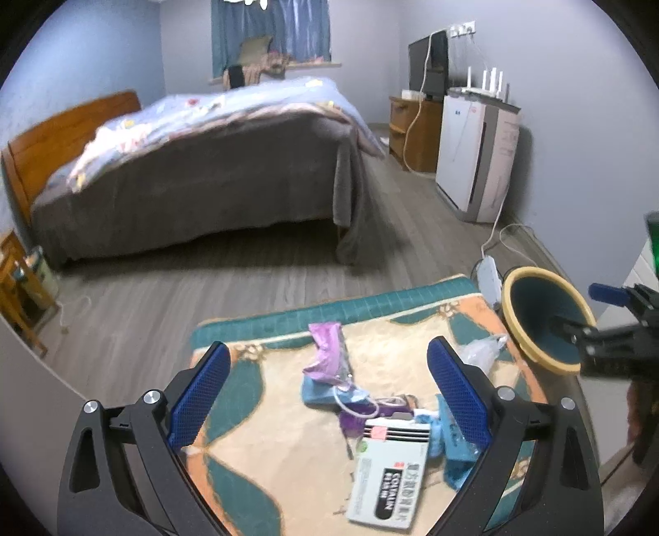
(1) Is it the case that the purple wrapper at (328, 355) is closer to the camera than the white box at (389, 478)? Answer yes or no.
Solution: No.
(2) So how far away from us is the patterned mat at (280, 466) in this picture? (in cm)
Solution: Around 23.4 cm.
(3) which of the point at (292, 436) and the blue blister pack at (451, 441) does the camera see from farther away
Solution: The point at (292, 436).
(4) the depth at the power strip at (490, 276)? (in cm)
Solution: Around 69.8 cm.
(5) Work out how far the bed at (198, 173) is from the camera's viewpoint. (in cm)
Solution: Around 70.6 cm.
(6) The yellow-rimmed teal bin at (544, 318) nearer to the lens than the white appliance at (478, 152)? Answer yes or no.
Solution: Yes.
